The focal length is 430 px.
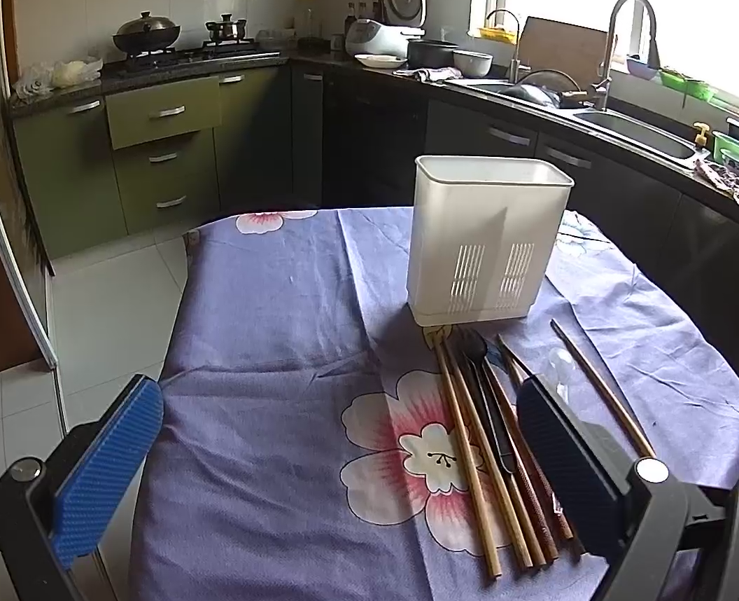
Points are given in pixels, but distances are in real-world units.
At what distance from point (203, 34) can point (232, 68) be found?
22.98 inches

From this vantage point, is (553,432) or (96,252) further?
(96,252)

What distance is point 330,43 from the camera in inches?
82.53

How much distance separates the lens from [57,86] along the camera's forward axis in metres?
1.303

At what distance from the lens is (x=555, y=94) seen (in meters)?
1.210

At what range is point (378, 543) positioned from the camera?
0.256m

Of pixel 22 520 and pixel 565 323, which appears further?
pixel 565 323

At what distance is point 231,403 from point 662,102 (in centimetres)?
153.1

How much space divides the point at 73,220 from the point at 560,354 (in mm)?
1878

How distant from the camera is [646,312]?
470 millimetres

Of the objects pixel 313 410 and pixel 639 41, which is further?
pixel 639 41

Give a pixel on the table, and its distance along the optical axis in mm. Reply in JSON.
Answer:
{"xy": [273, 573], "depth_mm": 232}

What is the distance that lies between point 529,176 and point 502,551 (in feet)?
1.113

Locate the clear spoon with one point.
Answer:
(563, 363)

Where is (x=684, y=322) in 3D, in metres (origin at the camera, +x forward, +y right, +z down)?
(0.445, 0.404, 0.039)

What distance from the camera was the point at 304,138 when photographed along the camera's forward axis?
1.904 meters

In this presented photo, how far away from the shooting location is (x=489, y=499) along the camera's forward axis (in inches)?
11.28

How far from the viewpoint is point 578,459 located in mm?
82

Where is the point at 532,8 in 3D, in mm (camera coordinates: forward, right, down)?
(1432, 726, -1216)
